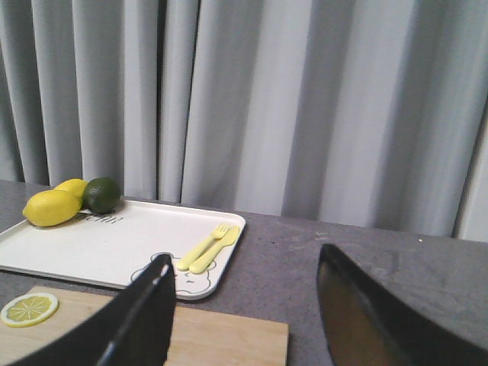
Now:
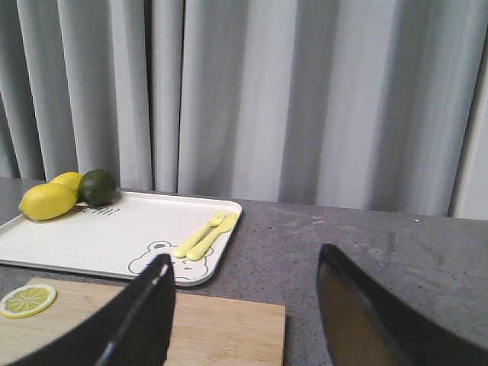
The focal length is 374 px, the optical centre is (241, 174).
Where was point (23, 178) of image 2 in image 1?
[27, 182]
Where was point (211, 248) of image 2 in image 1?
[214, 261]
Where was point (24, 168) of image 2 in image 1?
[28, 171]
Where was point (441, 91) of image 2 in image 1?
[448, 112]
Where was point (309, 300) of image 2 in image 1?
[311, 318]
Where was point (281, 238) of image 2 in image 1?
[284, 253]
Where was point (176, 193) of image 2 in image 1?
[180, 203]
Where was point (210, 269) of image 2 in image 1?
[212, 283]
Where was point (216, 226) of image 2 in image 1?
[220, 238]
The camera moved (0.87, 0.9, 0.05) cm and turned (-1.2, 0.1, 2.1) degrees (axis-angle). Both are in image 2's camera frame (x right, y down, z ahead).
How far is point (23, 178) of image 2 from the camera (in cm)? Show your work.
In image 1: (27, 182)
Lens distortion: small
Corrected for the turn = (27, 182) rotated by (1.2, -0.1, -2.1) degrees = (27, 182)
Disparity in x = 27 - 23 = 4 px, too small to triangulate
Depth ≈ 89.0 cm
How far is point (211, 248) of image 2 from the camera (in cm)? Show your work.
In image 1: (214, 261)
Lens distortion: small
Corrected for the turn = (214, 261) rotated by (1.2, -0.1, -2.1) degrees = (217, 254)
Disparity in x = 217 - 211 = 6 px, too small to triangulate
Depth ≈ 58.7 cm
